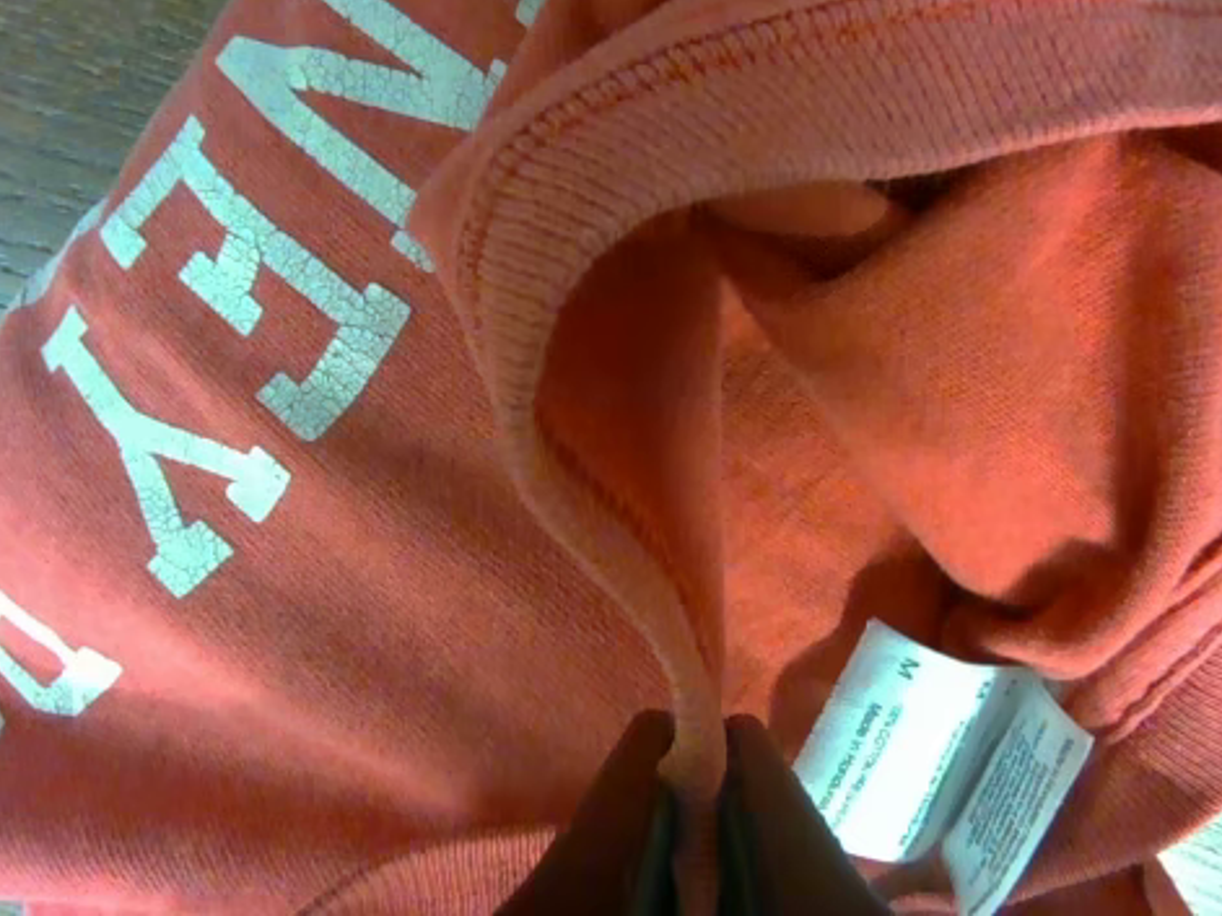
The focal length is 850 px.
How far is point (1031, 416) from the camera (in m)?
0.12
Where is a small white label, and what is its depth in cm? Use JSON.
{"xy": [945, 730], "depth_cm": 13.3}
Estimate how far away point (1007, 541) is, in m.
0.12
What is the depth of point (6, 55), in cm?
13.7
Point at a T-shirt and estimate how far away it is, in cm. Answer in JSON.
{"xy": [795, 206], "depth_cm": 10.8}
